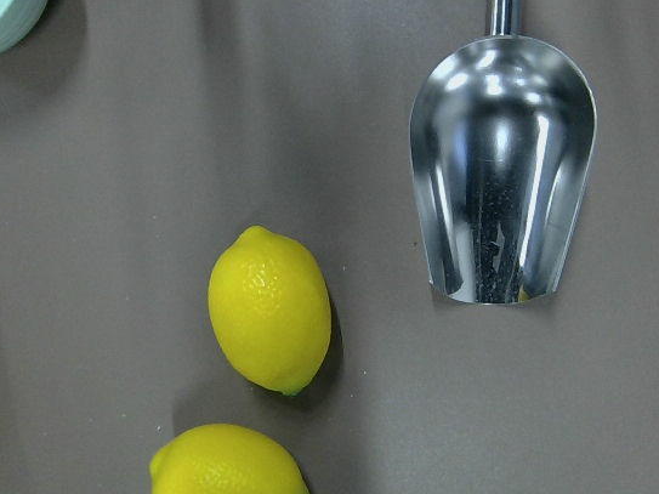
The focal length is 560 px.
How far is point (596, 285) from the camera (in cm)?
32.7
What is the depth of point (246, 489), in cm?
29.0
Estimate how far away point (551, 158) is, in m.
0.298
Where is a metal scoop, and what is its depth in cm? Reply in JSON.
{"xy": [504, 174], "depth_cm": 30.2}
